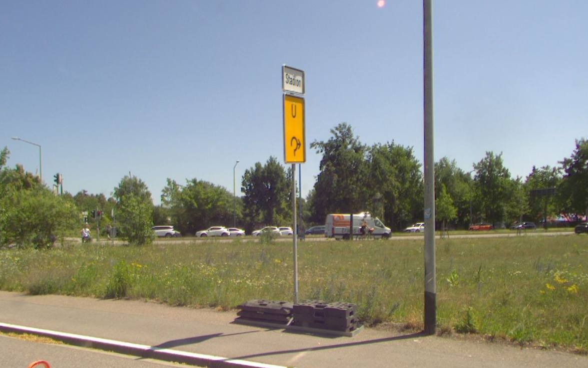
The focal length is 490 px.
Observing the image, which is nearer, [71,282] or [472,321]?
[472,321]

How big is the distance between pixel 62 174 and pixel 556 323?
43.6m

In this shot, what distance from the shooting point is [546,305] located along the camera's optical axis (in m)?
7.79

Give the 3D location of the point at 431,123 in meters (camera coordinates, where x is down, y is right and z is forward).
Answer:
(-0.74, 1.77, 6.56)

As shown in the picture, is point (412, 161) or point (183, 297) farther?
point (412, 161)

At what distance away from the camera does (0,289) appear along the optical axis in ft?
36.4

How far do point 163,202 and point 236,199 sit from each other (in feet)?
37.0

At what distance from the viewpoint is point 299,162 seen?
23.5ft

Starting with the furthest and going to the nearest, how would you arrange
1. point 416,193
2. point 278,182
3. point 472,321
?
point 416,193 → point 278,182 → point 472,321

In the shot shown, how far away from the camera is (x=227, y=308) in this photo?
808 centimetres

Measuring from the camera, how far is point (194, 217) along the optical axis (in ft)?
242

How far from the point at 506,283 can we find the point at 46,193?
83.1 ft

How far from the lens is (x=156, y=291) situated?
30.7ft

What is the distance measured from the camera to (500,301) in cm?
833

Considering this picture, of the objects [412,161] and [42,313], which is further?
[412,161]

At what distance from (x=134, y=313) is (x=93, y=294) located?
232 centimetres

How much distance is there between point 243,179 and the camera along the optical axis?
7023cm

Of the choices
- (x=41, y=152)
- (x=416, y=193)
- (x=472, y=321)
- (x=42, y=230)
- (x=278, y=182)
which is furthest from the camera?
(x=416, y=193)

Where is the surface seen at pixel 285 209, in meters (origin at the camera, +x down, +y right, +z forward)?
(3.98, -1.48, 78.91)

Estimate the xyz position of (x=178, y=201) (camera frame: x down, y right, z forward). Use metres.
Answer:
(2.32, -16.43, 68.97)

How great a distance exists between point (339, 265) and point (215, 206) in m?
51.3

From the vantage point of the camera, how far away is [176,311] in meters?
8.15

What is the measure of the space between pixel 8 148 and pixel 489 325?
24636mm
